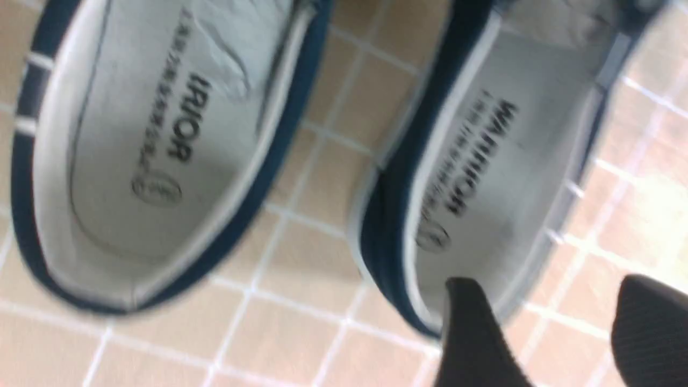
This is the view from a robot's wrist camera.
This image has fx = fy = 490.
Compare the point at (392, 353) with the point at (61, 319): which one is closer to the camera?
the point at (61, 319)
Compare the point at (393, 119) with the point at (41, 121): which one is closer to the camera?
the point at (41, 121)
Compare the point at (271, 225) with the point at (236, 222): which one is closer to the camera?
the point at (236, 222)
distance from the point at (392, 353) to the point at (236, 222)? Roughly is fine.
about 13 centimetres
